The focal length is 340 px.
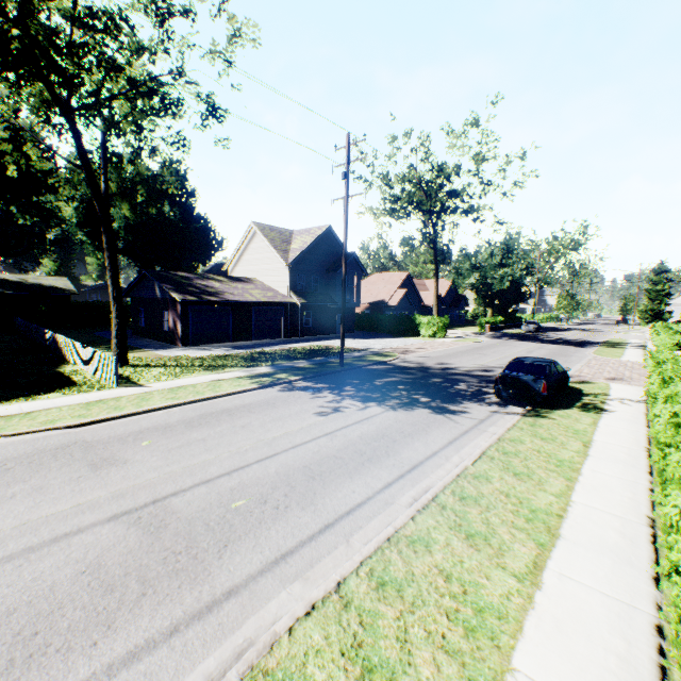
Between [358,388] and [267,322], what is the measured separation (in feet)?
59.4

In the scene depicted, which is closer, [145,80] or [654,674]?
[654,674]

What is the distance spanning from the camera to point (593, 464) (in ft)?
26.0

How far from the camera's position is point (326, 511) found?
19.9 ft

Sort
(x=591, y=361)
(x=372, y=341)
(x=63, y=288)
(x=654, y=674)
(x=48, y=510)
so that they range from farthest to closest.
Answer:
(x=63, y=288) > (x=372, y=341) > (x=591, y=361) > (x=48, y=510) > (x=654, y=674)

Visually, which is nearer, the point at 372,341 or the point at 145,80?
the point at 145,80

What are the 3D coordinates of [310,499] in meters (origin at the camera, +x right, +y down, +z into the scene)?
(-0.57, 2.99, 6.39)

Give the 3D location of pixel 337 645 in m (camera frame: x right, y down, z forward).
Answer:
(-0.03, 3.22, 3.60)

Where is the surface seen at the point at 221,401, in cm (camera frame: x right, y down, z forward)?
(-427, 220, 1224)

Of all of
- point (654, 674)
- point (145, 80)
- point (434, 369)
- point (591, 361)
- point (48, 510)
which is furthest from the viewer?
point (591, 361)

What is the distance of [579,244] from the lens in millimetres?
70625

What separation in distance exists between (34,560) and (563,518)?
8.17 metres

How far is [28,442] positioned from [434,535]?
9.73 meters

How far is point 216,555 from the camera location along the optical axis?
16.2 ft

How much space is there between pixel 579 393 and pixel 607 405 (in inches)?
69.5

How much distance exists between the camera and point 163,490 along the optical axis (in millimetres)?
6551

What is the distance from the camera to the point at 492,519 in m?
5.77

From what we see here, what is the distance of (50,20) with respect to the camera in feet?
37.4

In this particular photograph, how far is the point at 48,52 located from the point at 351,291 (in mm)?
27688

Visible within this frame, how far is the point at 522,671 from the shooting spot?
11.1 ft

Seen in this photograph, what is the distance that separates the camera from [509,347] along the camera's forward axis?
98.6 ft

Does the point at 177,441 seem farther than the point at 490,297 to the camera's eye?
No

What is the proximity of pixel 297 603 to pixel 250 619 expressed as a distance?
0.57 meters
